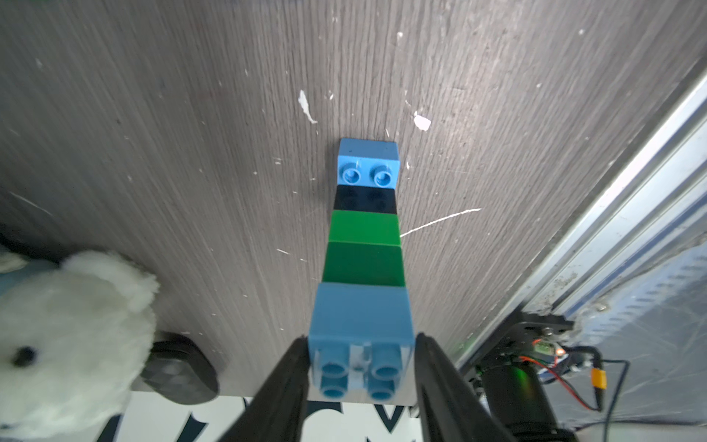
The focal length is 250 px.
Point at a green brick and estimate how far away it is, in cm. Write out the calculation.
Location: (366, 227)
Endpoints: (330, 225), (399, 229)
Apparent span = √((399 - 330)² + (229 - 225)²) = 69 px
Actual span ≈ 3.1 cm
Distance = focal length · actual span / apparent span = 250 · 3.1 / 69 = 11.2 cm
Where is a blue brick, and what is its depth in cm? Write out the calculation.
Location: (369, 160)
Endpoints: (337, 161), (399, 166)
Apparent span = √((399 - 337)² + (166 - 161)²) = 62 px
Actual span ≈ 3.1 cm
Distance = focal length · actual span / apparent span = 250 · 3.1 / 62 = 12.5 cm
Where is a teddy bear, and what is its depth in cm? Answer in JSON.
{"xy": [77, 316], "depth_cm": 17.9}
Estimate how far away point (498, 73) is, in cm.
11.6
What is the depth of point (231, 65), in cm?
11.6
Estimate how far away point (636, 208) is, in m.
0.16
